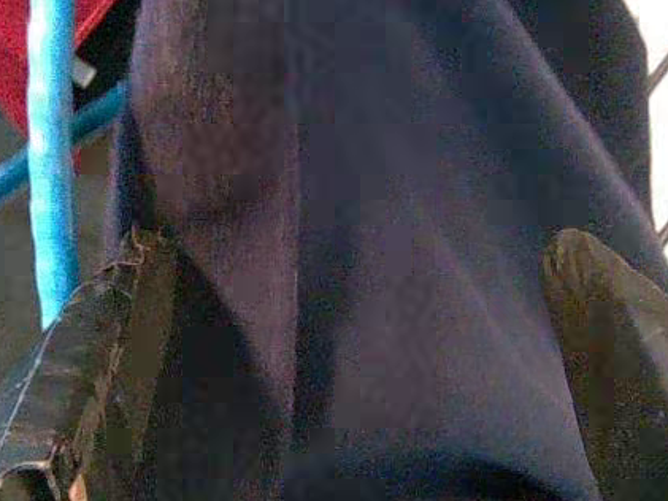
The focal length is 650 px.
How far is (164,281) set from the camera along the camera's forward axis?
9.3 centimetres

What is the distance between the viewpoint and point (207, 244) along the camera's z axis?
10.0 cm

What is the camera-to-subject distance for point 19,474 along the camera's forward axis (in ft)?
0.20

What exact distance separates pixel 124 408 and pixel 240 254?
30mm

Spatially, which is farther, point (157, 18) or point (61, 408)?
point (157, 18)

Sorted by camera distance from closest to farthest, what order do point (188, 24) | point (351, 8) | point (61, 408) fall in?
point (61, 408) < point (188, 24) < point (351, 8)

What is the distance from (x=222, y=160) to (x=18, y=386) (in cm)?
4.1

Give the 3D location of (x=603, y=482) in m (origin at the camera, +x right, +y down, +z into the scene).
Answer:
(0.034, 0.029, 0.086)

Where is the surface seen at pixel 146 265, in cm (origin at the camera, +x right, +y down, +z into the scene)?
(-2.6, 0.2, 8.8)

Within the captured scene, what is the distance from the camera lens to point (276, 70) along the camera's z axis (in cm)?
8.8

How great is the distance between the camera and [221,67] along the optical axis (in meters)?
0.09

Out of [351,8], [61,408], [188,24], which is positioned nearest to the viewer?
[61,408]

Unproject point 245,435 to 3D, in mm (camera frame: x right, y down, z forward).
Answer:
(-14, 29, 103)

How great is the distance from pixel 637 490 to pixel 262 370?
0.05 meters

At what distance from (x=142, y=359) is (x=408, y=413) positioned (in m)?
0.07

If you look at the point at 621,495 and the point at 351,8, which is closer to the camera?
the point at 621,495

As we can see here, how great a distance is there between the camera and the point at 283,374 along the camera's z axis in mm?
101

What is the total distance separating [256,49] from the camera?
8.7cm

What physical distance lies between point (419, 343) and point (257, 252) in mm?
49

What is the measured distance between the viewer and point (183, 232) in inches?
3.92

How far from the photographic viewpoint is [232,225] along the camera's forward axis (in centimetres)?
9.8

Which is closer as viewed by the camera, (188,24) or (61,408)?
(61,408)
